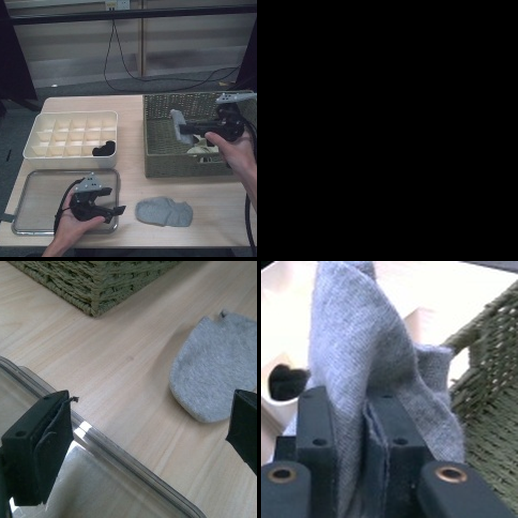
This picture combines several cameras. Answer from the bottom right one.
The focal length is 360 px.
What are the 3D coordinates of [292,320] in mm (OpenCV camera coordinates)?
(-151, -108, 546)

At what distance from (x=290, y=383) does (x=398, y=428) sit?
28.1 centimetres

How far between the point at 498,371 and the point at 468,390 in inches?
1.70

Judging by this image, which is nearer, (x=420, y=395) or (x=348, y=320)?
(x=348, y=320)

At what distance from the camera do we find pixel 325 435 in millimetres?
78

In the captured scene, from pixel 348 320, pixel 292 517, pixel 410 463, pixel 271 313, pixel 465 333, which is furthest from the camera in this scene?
pixel 271 313

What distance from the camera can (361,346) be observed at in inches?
3.90

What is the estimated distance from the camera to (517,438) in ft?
1.123

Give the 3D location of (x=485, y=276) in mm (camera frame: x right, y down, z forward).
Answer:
(126, -153, 531)

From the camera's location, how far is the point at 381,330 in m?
0.101

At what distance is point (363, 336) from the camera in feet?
0.325

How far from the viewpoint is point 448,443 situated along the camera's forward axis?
129 millimetres

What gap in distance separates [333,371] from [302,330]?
1.486 feet

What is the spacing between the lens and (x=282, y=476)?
66 mm

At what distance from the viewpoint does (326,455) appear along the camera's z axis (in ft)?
0.242

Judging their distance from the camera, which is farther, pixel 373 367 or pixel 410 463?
pixel 373 367

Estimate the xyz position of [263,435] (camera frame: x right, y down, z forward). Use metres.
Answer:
(-0.146, 0.054, 0.402)

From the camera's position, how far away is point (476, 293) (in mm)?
508

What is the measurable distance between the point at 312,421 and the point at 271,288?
528 millimetres

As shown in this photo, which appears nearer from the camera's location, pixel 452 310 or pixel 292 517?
pixel 292 517

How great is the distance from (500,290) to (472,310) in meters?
0.049

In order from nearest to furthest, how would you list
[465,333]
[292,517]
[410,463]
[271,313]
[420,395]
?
[292,517], [410,463], [420,395], [465,333], [271,313]
